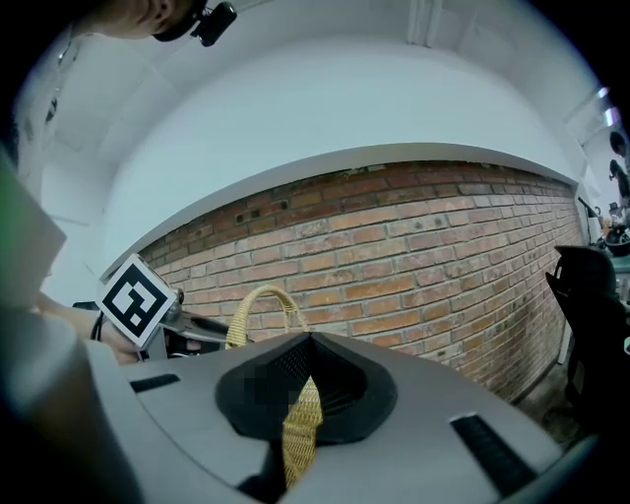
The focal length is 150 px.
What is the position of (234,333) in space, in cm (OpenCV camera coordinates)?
(-7.5, 7.1, 12.3)

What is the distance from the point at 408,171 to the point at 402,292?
44.6 cm

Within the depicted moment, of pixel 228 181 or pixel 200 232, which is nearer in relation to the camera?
pixel 228 181

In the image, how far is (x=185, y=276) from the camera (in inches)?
23.15

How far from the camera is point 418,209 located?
0.45 metres

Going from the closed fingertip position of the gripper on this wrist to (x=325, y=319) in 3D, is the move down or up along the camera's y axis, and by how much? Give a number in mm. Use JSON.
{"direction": "down", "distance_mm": 146}

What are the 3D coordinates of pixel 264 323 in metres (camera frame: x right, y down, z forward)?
(-0.177, 0.234, 0.497)

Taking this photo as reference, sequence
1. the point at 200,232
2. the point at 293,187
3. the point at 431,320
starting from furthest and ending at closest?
1. the point at 200,232
2. the point at 293,187
3. the point at 431,320

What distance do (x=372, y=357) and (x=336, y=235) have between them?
44.3 cm

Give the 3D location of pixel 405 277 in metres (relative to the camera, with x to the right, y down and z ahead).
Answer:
(0.294, 0.061, 0.434)

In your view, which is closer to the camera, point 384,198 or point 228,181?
point 228,181

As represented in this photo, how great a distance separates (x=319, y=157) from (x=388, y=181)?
0.886ft

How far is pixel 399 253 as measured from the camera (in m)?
0.45

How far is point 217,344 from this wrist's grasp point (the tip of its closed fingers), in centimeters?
12.2

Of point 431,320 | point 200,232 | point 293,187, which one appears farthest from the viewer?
point 200,232

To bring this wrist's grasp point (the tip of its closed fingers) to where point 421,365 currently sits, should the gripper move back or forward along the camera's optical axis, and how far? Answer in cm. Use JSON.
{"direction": "back", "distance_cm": 5.4}

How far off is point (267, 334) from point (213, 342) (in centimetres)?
39.5

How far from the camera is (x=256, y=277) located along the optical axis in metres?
0.52

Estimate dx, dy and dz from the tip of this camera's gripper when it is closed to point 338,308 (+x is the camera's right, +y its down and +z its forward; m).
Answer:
(0.085, 0.108, 0.354)

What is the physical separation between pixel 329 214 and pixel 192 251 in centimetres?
64.5

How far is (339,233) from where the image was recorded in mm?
486

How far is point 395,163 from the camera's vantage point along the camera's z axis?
47.4cm

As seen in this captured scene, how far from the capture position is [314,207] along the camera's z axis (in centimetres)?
51.0

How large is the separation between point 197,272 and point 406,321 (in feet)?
2.80

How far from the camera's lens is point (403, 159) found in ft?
1.38

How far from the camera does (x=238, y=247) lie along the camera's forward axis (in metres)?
0.55

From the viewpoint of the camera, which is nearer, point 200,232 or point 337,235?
point 337,235
